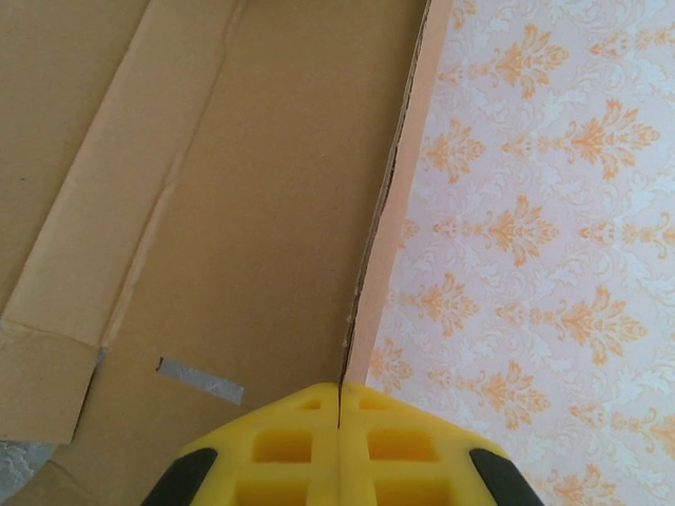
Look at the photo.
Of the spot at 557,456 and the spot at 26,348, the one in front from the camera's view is the spot at 26,348.
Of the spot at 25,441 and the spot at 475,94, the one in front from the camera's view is the spot at 25,441.
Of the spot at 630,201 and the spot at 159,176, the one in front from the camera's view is the spot at 159,176.
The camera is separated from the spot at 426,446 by 7 cm.
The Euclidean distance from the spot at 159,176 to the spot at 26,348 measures 11 cm.
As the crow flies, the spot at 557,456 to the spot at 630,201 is 21 cm.
